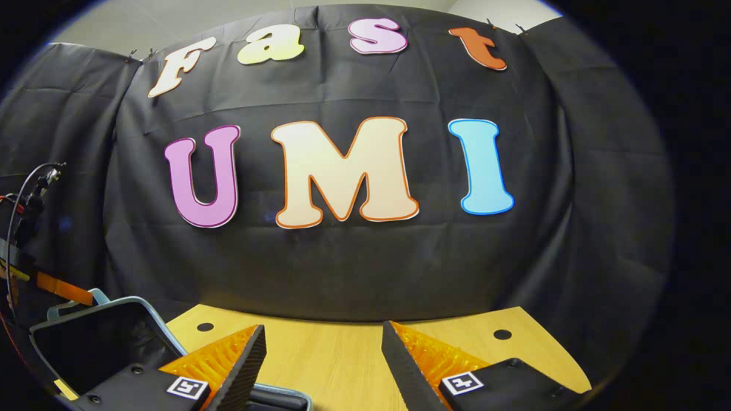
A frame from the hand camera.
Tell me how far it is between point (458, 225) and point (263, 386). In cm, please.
60.7 cm
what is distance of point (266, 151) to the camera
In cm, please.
56.8 cm
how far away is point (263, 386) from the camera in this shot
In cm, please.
26.3 cm
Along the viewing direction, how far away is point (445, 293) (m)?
0.609 m
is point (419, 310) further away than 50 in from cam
no
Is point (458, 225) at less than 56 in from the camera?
yes
